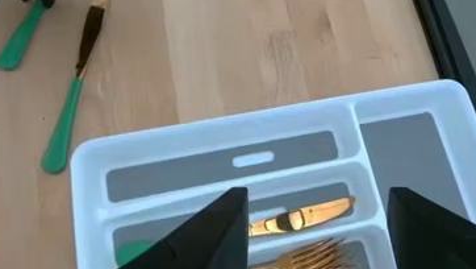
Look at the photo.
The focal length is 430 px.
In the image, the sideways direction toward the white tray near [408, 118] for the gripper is right.
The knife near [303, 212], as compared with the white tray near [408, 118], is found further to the left in the image.
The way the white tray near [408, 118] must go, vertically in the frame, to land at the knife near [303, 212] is down.
